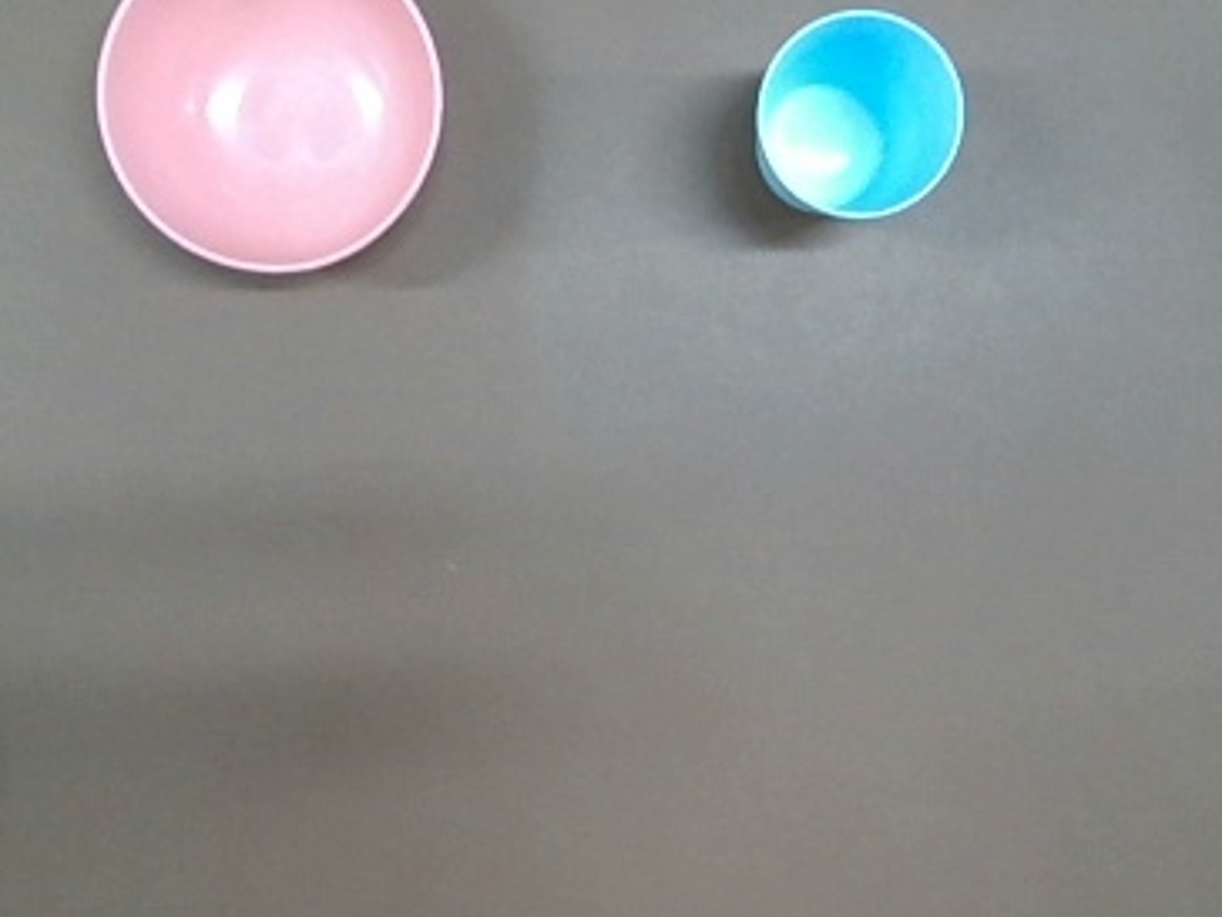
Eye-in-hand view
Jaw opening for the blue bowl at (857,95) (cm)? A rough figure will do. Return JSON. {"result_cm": 8}
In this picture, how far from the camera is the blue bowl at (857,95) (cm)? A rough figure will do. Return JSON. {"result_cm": 54}
